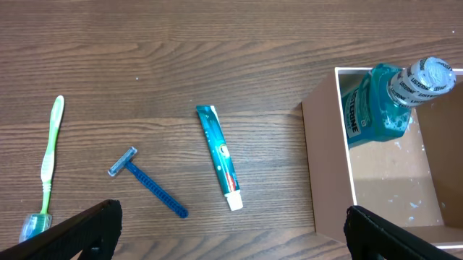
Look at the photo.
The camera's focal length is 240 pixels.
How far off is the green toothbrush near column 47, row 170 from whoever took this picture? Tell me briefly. Approximately 29.8 centimetres.
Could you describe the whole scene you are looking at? I am looking down at a brown wood-grain surface with several bathroom items laid out on it. An open box stands on the right with a bottle in it, and the dark tips of my gripper show at the lower edge of the view.
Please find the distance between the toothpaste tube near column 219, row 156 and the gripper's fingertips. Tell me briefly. Around 20.8 centimetres, I'd say.
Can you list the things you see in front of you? I see a green toothbrush, a blue razor, a teal tube with a white cap, a teal bottle with a clear cap, and a white open box.
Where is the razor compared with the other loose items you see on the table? The razor is lying on the wooden surface between the toothbrush and the teal tube.
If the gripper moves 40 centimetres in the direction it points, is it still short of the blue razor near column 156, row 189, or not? no
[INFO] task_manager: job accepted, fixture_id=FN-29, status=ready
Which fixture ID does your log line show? The log line shows fixture ID FN-29.
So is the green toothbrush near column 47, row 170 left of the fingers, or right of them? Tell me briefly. Hmm, left.
